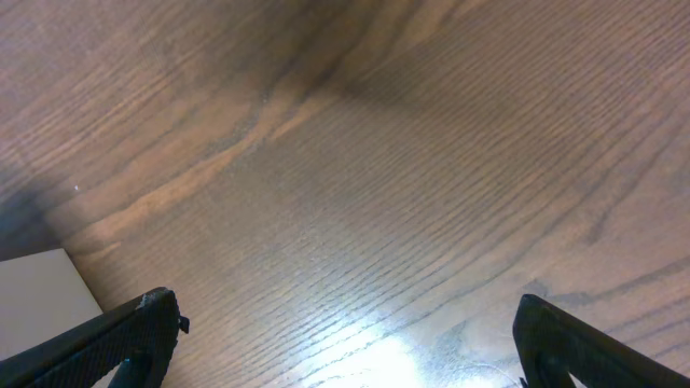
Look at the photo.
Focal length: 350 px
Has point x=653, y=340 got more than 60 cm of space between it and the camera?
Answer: no
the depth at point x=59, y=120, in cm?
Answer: 26.2 cm
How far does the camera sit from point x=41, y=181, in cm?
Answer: 26.6 cm
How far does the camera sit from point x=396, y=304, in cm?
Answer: 24.7 cm
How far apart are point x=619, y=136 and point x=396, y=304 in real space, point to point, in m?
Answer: 0.187 m
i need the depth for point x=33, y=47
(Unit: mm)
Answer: 261 mm
